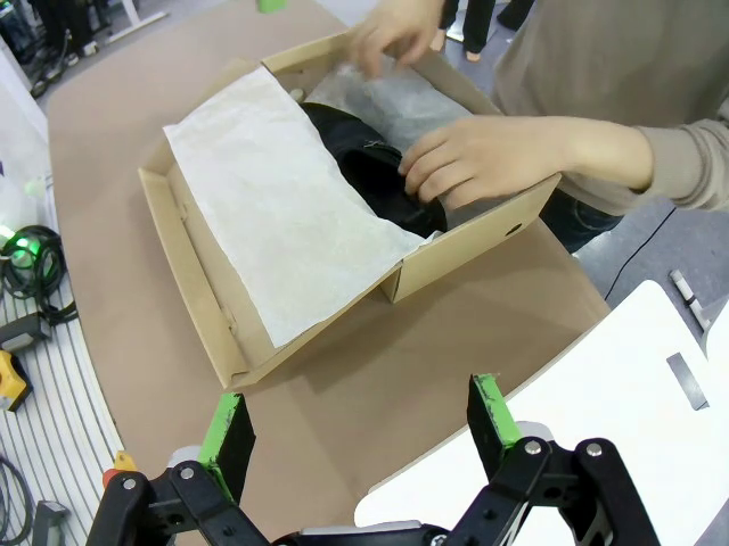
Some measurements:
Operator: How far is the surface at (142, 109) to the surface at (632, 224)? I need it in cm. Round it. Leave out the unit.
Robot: 141
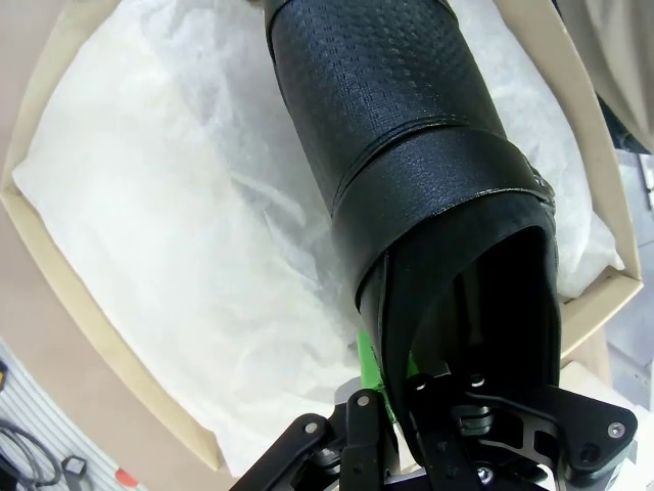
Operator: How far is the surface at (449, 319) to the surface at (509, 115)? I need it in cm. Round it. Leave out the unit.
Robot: 15
